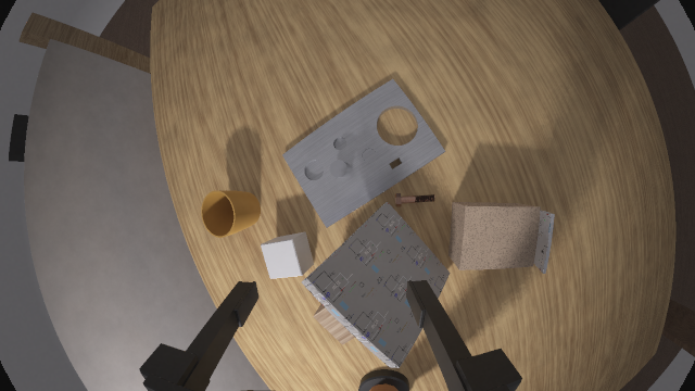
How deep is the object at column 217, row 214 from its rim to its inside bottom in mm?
71
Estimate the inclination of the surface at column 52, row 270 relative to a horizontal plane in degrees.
90
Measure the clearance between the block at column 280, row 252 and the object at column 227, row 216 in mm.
37
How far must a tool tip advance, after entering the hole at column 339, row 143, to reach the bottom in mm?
9
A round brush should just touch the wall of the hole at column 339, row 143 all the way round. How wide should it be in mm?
18
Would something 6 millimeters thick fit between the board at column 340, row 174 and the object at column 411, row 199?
Yes
